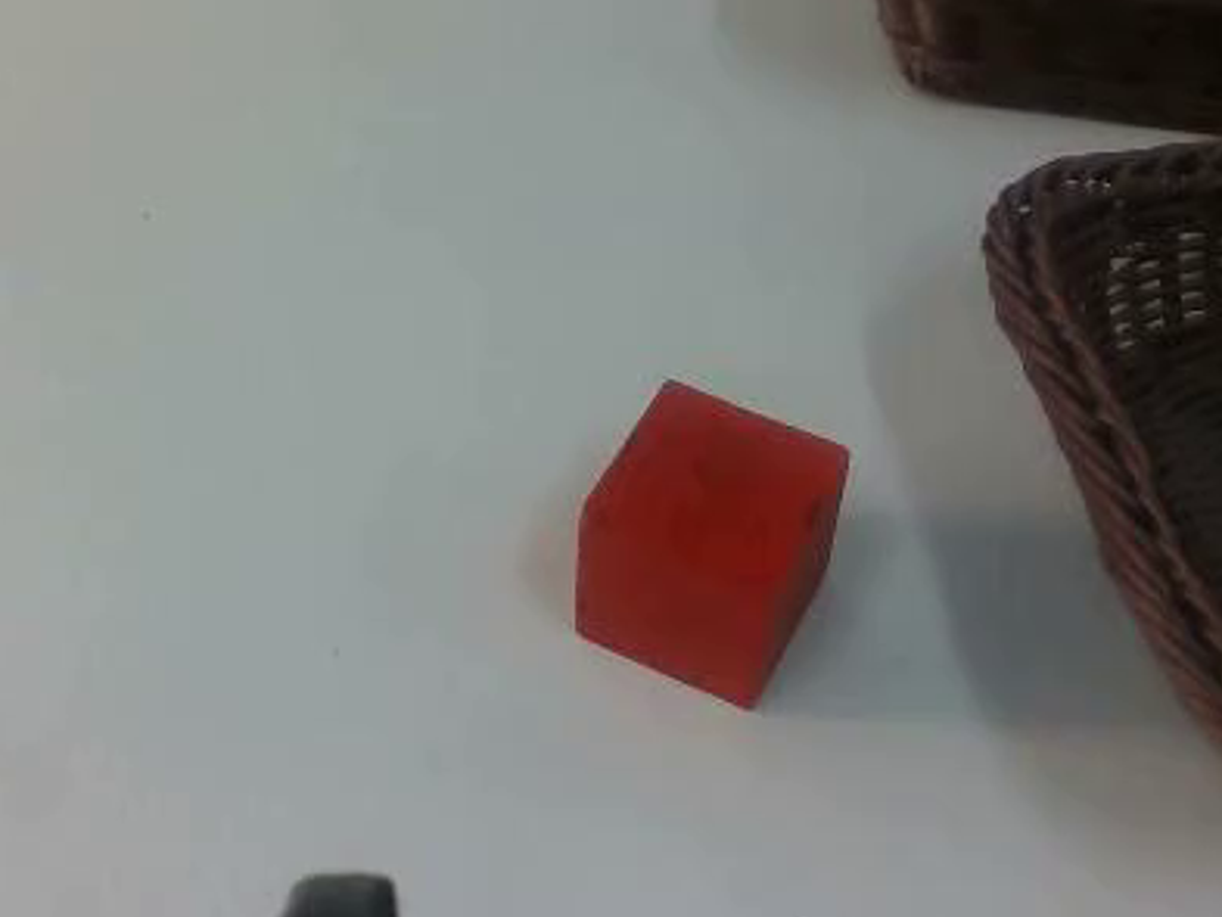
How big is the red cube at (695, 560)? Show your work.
Actual size ≈ 6.6 cm
Opposite edges: (650, 666), (758, 414)
Size in the image = √((758 - 650)² + (666 - 414)²) = 274 px
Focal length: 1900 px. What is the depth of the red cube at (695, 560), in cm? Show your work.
Distance = focal length × actual size / size in the image = 1900 × 6.6 / 274 = 45.8 cm
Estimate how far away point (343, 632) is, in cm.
47.8
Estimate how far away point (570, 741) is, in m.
0.456
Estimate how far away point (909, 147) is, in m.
0.593
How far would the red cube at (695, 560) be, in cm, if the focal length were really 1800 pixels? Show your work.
Distance = focal length × actual size / size in the image = 1800 × 6.6 / 274 = 43.4 cm
